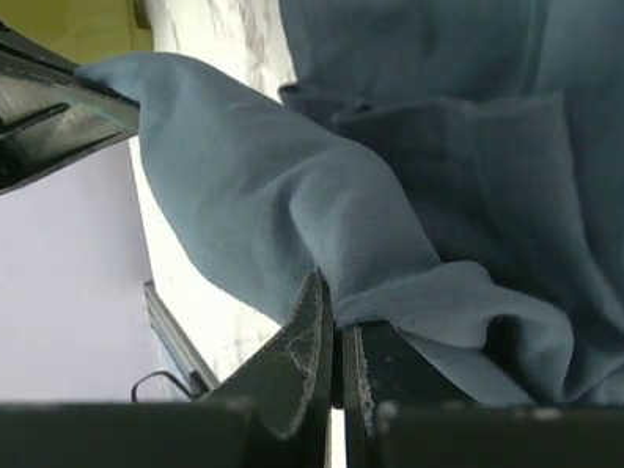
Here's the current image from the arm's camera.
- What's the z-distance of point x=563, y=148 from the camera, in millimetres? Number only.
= 184
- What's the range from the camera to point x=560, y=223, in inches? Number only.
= 7.6
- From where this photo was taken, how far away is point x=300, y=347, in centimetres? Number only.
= 9.9
